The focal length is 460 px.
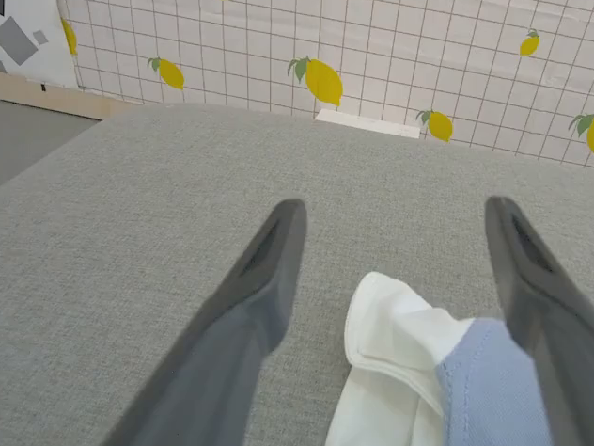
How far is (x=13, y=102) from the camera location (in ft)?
4.139

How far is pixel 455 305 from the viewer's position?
258 mm

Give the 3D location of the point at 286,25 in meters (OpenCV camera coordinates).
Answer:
(-0.022, -0.397, 0.904)

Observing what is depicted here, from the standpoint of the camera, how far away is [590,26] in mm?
723

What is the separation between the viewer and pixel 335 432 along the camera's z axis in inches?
8.17

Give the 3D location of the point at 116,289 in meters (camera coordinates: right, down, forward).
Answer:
(-0.099, 0.036, 0.280)

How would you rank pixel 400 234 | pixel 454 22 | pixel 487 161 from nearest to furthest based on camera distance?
pixel 400 234 < pixel 487 161 < pixel 454 22

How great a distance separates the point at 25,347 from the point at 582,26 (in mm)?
904

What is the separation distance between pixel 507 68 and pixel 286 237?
881mm

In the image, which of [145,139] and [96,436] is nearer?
[96,436]

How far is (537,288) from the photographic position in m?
0.074

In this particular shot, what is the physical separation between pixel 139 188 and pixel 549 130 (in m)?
0.826

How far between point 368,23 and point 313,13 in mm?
111

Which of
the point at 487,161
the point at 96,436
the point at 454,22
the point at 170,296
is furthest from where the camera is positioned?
the point at 454,22

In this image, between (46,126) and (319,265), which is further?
(46,126)

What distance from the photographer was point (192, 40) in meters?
0.988

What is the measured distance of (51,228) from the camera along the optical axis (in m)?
0.328

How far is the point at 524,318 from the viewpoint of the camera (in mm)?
77

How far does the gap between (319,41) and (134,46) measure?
1.376ft

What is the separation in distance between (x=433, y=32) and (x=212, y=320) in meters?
0.875

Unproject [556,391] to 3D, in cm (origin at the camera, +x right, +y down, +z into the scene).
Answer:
(3.9, 2.6, 6.5)

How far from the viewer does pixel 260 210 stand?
33.1 centimetres

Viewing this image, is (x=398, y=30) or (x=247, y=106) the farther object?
(x=247, y=106)
